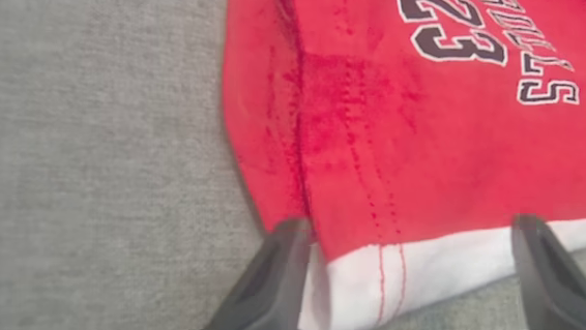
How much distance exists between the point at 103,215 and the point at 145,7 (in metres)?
0.06

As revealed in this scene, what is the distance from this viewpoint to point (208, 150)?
124 mm

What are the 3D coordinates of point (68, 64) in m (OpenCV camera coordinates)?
(-0.048, -0.022, 0.126)

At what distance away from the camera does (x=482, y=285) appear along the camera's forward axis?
12.4 cm

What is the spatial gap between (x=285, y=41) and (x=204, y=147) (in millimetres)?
39

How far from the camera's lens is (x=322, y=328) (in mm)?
106

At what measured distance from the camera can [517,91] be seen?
0.14 meters

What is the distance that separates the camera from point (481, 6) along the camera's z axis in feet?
0.54

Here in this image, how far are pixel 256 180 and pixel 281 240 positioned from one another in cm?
2.6

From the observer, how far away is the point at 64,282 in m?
0.10

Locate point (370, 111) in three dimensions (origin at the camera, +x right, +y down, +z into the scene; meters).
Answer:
(0.020, -0.014, 0.132)

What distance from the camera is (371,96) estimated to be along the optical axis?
13.3 cm

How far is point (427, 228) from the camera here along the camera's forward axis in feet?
0.39

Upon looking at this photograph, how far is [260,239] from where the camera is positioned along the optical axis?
0.12m

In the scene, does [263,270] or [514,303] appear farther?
[514,303]

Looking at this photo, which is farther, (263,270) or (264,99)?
(264,99)

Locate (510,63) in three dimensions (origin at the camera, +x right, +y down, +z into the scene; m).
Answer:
(0.068, -0.033, 0.151)

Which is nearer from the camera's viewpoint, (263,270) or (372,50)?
(263,270)

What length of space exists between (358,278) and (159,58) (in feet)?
0.23

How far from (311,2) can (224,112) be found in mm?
39

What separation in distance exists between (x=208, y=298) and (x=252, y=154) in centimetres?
3.5
